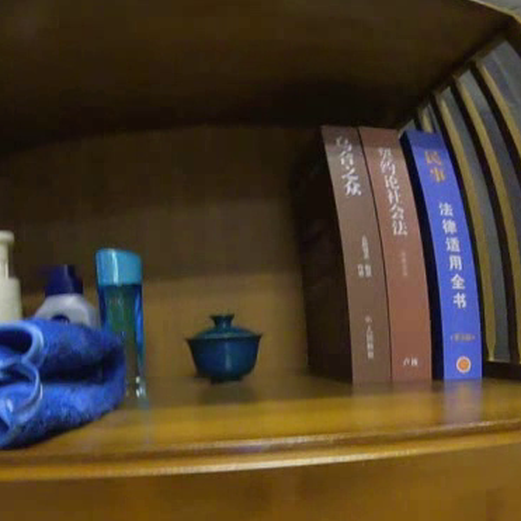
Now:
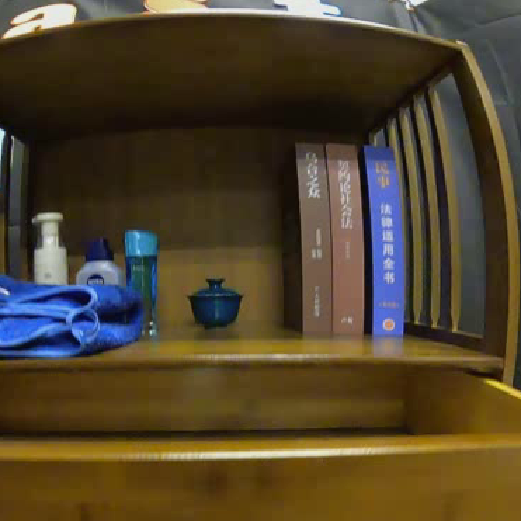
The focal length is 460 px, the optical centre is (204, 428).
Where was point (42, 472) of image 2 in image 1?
moved
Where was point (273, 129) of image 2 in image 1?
[277, 126]
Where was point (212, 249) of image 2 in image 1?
[214, 277]
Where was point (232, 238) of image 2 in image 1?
[238, 262]
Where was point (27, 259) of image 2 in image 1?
out of view
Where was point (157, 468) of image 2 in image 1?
moved
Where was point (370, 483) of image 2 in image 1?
moved
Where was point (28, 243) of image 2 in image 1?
out of view
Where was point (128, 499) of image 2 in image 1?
moved
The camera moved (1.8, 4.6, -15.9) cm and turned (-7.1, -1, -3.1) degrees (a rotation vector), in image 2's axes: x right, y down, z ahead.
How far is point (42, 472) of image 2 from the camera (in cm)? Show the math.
Same point in image 1: it moved, so can't triangulate
Depth by eye: about 17.8 cm
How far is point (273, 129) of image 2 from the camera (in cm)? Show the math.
Same point in image 1: (277, 126)
Lens distortion: too large to triangulate
Depth by eye: about 55.5 cm
